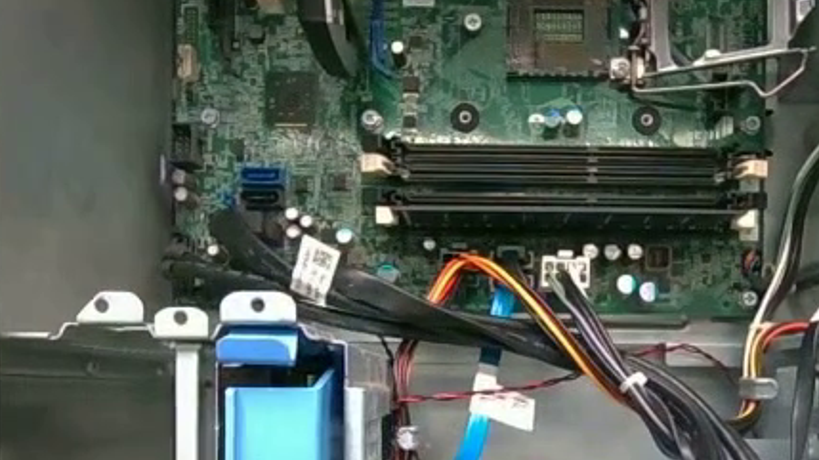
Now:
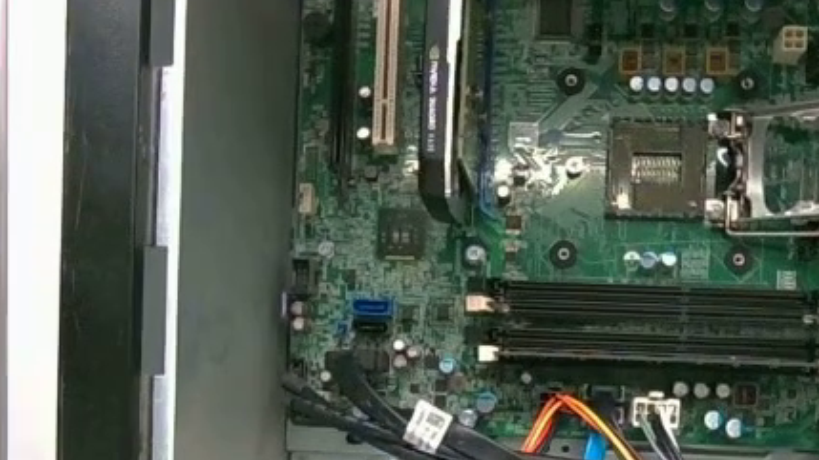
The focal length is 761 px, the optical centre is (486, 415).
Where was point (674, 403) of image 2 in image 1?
[584, 262]
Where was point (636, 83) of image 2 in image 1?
out of view
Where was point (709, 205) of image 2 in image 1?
[614, 63]
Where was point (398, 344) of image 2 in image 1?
[290, 212]
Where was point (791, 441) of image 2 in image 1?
[707, 308]
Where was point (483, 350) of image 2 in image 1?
[381, 211]
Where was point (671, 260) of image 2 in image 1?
[576, 119]
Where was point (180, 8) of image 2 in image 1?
out of view
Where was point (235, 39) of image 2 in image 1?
out of view
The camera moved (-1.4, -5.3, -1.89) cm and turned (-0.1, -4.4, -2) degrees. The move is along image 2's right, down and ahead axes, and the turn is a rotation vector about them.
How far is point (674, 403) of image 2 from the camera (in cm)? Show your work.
Match in image 1: (584, 262)
Lens distortion: small
Without the rotation = (584, 262) rotated by (0.1, 4.4, 2) degrees = (650, 263)
Disparity in y = 263 - 403 = -140 px
Pixels from centre = 263 - 415 = -152 px
Depth = (focal length * move down - pixels from centre * move ahead) / disparity = (761 * (-5.3) - (-152) * (-1.89)) / (-140) = (-4033.3 - 287.28) / (-140) = -4320.58 / (-140) = 30.9 cm
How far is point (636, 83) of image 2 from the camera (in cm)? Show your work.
Match in image 1: out of view, so can't triangulate
Depth: about 31.7 cm
